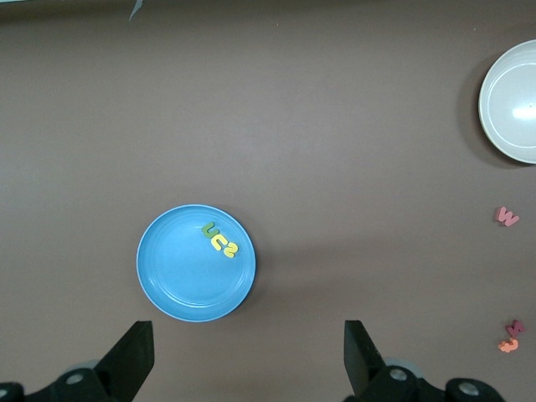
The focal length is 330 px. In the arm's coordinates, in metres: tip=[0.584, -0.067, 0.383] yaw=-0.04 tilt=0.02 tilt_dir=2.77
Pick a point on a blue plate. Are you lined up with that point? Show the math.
Blue plate: pixel (196, 255)
Where the gripper would land: (269, 222)
Offset right in the picture ≈ -0.125 m
Offset up in the picture ≈ -0.052 m
Picture right, in the arm's axes = (cos(yaw), sin(yaw)) = (cos(-0.04), sin(-0.04)) = (0.999, -0.040)
Picture up, in the arm's axes = (-sin(yaw), cos(yaw)) = (0.040, 0.999)
Move = offset right × picture right + offset up × picture up = -0.125 × (0.999, -0.040) + (-0.052) × (0.040, 0.999) = (-0.127, -0.047) m
New position = tip + move = (0.584, -0.067) + (-0.127, -0.047) = (0.457, -0.114) m
Length of the move = √((-0.127)² + (-0.047)²) = 0.135 m
Lined up (within 0.02 m)? 0.135 ≥ 0.02, so no
